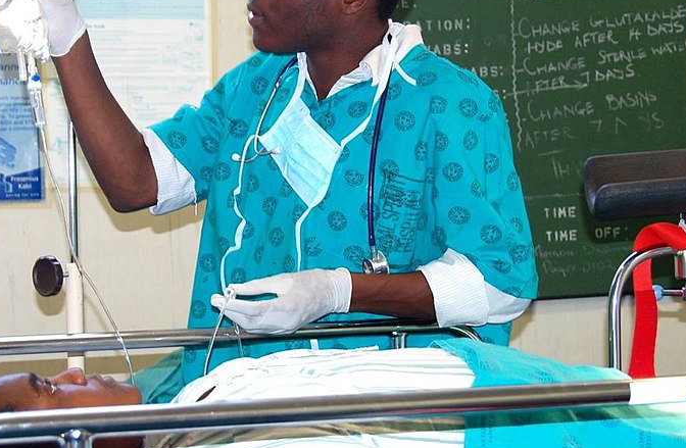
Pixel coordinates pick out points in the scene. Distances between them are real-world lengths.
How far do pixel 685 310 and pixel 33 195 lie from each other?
2257 mm

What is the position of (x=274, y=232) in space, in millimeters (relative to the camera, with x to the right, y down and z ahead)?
(-133, 16, 2100)

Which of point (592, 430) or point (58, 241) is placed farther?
point (58, 241)

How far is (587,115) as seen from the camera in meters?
3.75

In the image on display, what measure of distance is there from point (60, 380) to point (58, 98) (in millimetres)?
1972

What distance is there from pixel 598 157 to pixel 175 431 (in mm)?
1095

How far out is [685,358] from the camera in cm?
386

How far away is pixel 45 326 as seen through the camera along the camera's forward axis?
342 cm

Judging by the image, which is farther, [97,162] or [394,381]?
[97,162]

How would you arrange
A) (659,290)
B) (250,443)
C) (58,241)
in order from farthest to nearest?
(58,241) > (659,290) > (250,443)

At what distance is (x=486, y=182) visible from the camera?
201cm

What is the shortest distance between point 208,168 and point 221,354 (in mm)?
385

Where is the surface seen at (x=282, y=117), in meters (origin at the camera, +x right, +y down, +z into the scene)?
(-0.12, -0.21, 2.13)

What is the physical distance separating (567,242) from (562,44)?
0.67 meters

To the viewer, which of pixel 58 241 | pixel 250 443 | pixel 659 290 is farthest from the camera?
pixel 58 241

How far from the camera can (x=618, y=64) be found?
3776mm

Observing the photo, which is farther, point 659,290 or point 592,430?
point 659,290

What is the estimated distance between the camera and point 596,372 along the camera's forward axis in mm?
1618

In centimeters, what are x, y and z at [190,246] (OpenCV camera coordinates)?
(-50, 7, 353)

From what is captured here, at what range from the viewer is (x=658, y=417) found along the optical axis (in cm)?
156

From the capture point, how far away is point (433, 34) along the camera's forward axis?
3.64 m

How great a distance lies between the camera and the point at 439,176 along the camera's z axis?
79.1 inches

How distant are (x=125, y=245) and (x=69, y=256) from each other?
19 centimetres
